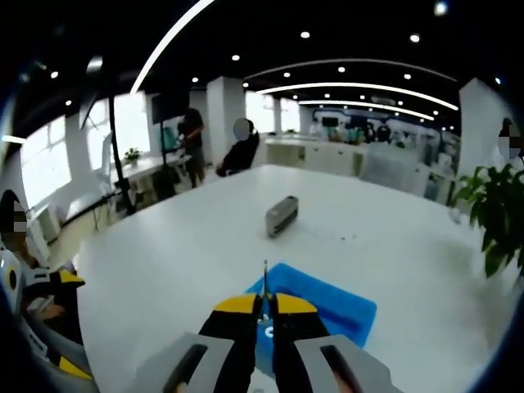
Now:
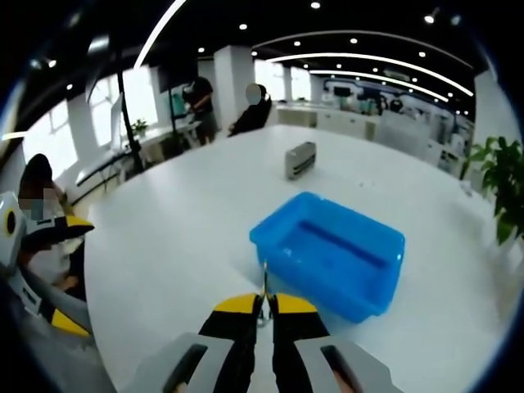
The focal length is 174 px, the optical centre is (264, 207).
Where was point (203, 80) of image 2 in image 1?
[194, 113]
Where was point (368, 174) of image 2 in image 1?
[351, 224]
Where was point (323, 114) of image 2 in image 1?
[311, 147]
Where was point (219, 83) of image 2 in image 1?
[211, 115]
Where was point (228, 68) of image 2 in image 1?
[219, 100]
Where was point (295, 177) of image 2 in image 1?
[276, 235]
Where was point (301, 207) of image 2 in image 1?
[278, 278]
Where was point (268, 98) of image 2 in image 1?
[256, 134]
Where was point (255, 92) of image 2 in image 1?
[242, 129]
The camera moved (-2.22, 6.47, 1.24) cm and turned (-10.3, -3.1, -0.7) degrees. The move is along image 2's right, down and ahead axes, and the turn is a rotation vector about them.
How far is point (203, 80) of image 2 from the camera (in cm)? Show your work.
Same point in image 1: (194, 113)
Lens distortion: too large to triangulate
Depth ~ 176.0 cm
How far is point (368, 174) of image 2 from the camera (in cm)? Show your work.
Same point in image 1: (351, 224)
Lens distortion: too large to triangulate
Depth ~ 42.7 cm
